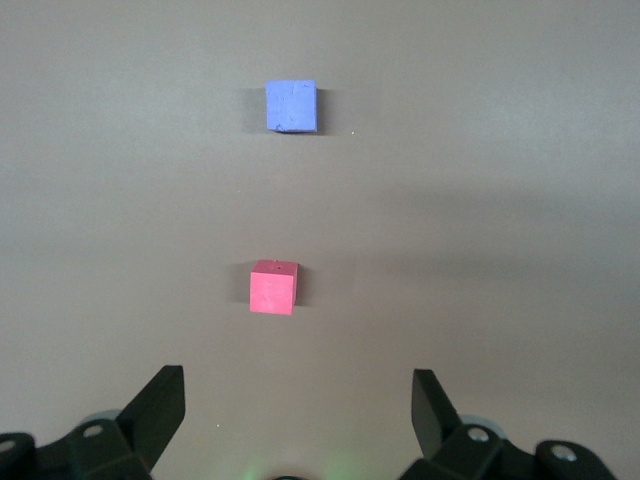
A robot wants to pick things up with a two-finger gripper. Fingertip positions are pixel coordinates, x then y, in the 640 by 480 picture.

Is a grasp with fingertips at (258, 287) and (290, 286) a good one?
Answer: No

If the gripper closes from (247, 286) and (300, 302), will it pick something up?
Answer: Yes

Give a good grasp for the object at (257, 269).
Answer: [[246, 284], [302, 288]]

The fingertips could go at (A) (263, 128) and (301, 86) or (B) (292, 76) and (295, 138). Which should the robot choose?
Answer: B

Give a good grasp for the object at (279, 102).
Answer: [[262, 108], [324, 108]]

